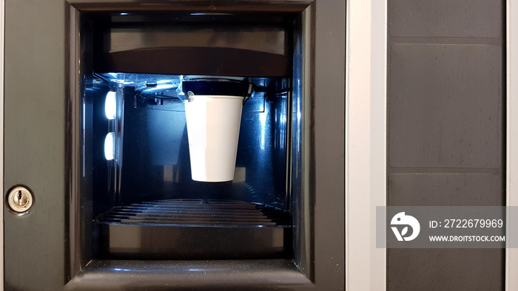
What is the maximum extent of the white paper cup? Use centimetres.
9.1 cm
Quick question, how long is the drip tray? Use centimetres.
20.1 cm
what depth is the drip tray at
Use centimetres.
58.7 cm
